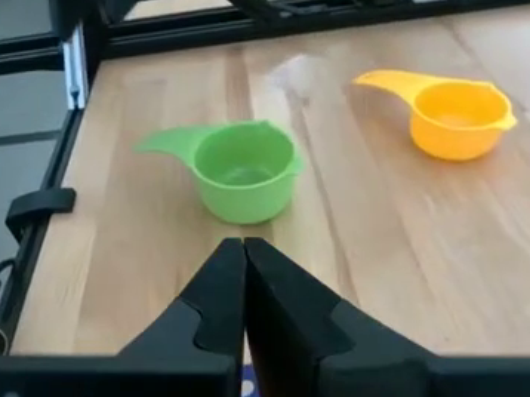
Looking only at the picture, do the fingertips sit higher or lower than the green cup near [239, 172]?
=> The fingertips are lower in the picture.
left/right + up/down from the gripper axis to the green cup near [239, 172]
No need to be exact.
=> Move 2 centimeters to the right and 8 centimeters down.
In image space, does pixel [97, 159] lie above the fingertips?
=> Yes.
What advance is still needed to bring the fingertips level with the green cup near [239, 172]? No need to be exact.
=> It's 27 centimeters.
